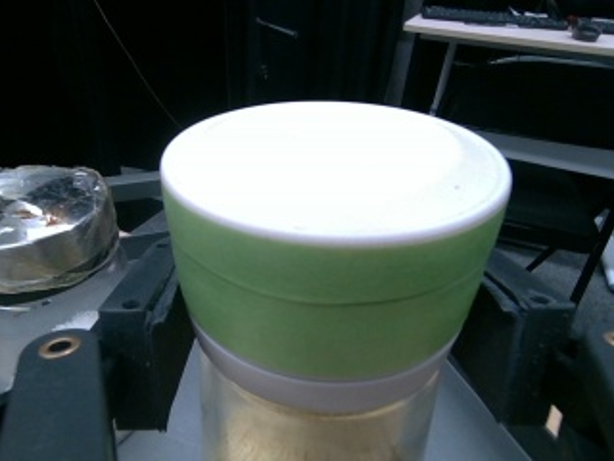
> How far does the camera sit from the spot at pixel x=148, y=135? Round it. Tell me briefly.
Its depth is about 58 inches.
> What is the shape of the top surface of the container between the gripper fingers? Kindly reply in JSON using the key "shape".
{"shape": "round"}
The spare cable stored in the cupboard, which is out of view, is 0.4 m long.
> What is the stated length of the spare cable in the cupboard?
0.4 m
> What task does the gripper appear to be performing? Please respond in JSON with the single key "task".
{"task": "grasping or reaching around a lidded container"}
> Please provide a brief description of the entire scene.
A container with a white-topped lid and a green band around its side stands between the dark fingers of a gripper. To the left is a round object with a shiny, silvery, crinkled covering. In the dim background, a light-coloured table holds a dark keyboard.
